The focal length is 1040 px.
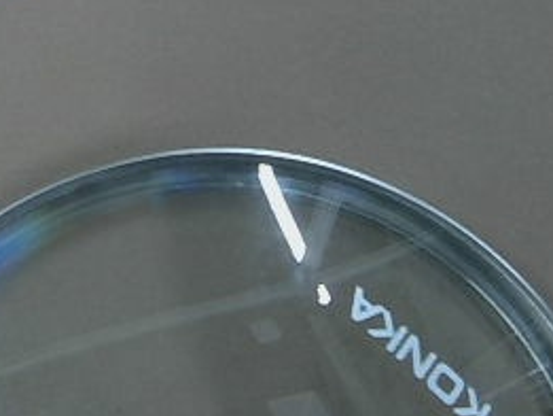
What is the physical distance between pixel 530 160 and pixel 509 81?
0.019 m

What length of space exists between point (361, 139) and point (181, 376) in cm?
6.7

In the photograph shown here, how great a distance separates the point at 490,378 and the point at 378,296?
0.031m

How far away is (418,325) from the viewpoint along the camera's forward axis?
0.239 meters

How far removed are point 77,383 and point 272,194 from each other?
60 mm

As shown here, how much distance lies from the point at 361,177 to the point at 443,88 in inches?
1.16

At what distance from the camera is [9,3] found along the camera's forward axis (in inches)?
9.44

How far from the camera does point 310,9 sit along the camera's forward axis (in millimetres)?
243

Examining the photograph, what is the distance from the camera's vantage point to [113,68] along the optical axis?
24.0 centimetres

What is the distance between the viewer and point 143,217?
0.238 meters

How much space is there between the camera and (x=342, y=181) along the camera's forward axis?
240mm

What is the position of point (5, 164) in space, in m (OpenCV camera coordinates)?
(-0.061, -0.010, 0.236)

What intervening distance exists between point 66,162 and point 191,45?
0.129 ft

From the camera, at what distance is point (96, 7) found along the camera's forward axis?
241 mm

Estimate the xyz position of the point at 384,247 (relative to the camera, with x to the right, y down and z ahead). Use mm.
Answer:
(25, 9, 240)

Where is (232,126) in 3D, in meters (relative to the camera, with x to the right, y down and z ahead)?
(-0.010, -0.019, 0.240)

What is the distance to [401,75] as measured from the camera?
9.56 inches

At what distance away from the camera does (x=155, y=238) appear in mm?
238
